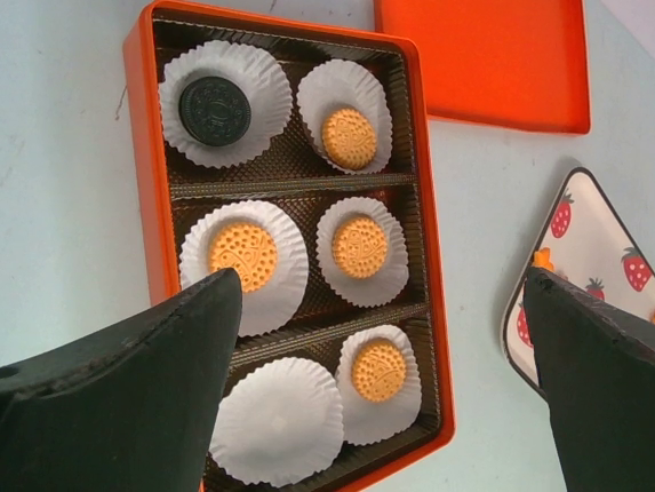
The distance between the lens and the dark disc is 32.5 centimeters.
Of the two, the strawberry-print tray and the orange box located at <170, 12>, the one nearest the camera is the orange box.
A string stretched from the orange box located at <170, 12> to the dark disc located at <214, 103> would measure 6.3 centimeters.
